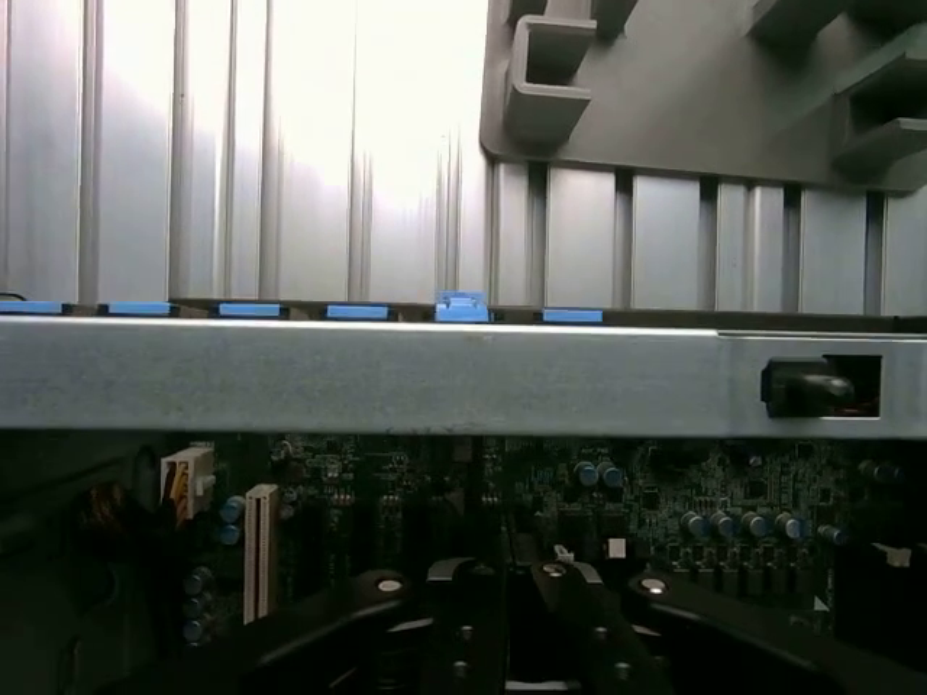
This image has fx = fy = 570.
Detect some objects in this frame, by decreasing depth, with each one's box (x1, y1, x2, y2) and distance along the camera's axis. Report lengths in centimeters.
- gray plastic bracket: [833, 25, 927, 178], 25.0 cm
- blue capacitor: [598, 462, 624, 489], 23.4 cm
- blue capacitor: [574, 462, 598, 488], 23.3 cm
- blue capacitor: [217, 524, 240, 546], 22.8 cm
- blue capacitor: [219, 495, 246, 524], 22.7 cm
- gray plastic bracket: [504, 16, 597, 145], 22.6 cm
- beige slot connector: [243, 484, 280, 624], 22.2 cm
- beige slot connector: [161, 446, 216, 526], 21.1 cm
- blue plastic clip: [435, 291, 490, 323], 11.9 cm
- black plastic latch: [760, 358, 855, 418], 8.8 cm
- silver metal bar: [0, 317, 927, 439], 8.4 cm

